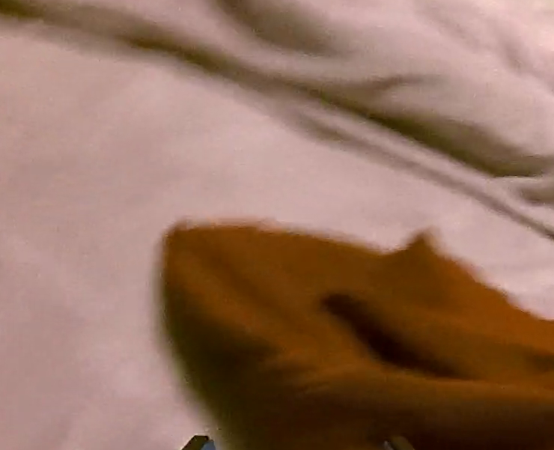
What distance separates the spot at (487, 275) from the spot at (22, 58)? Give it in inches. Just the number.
16.7
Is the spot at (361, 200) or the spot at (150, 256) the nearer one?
spot at (150, 256)
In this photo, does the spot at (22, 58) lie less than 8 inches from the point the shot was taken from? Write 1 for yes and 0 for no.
0
